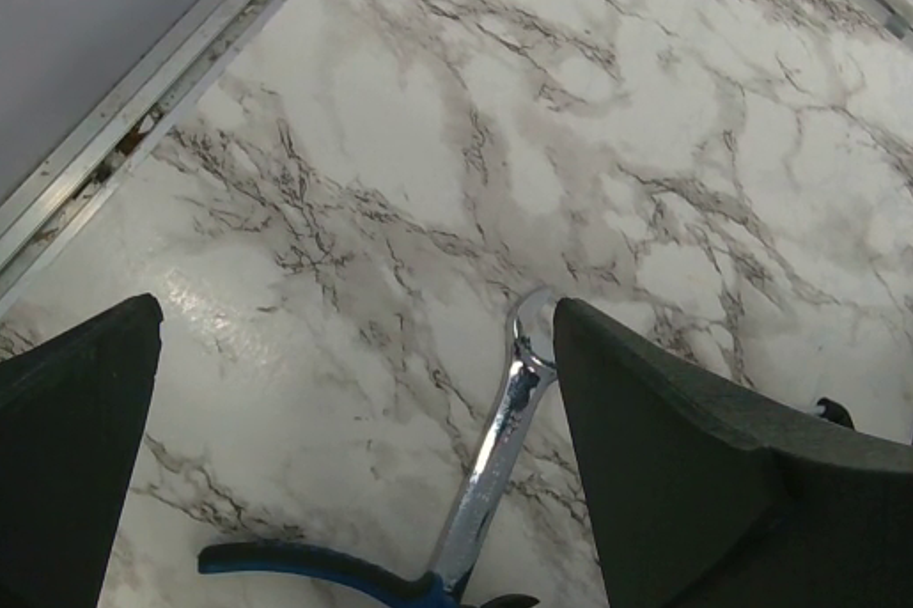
Is the blue handle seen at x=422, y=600 located on the left relative to the gripper in this image?
No
How far should the end effector advance along its axis to be level with the shiny wrench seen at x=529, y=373? Use millimetres. Just the number.
86
How far apart sideways are the gripper tips and the shiny wrench, and in what direction? Use millimetres. Just the number. Positive means right.
78
